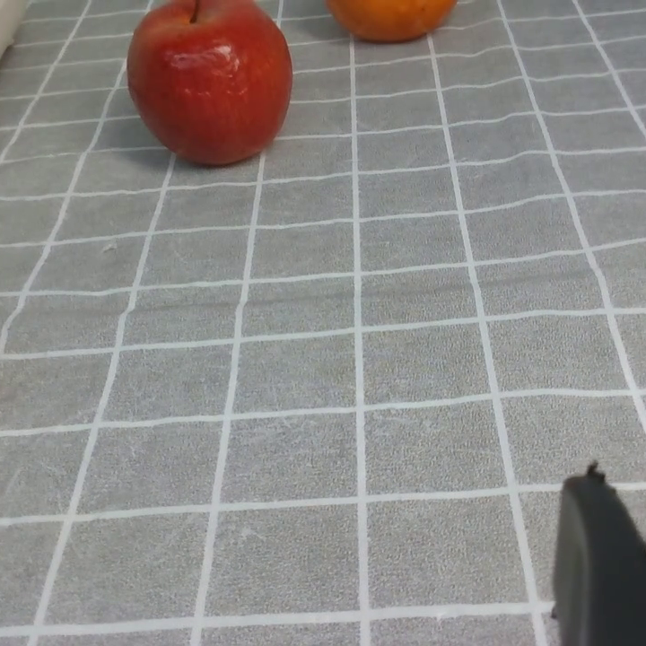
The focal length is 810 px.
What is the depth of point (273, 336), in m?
0.327
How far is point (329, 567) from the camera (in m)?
0.248
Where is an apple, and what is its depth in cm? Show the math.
Pixel: (210, 59)
Edge pixels: (127, 82), (292, 82)
Apparent size = 292 - 127 = 165 px
Actual size ≈ 7.9 cm
Depth = focal length · actual size / apparent size = 810 · 7.9 / 165 = 38.8 cm
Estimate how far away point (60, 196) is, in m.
0.419
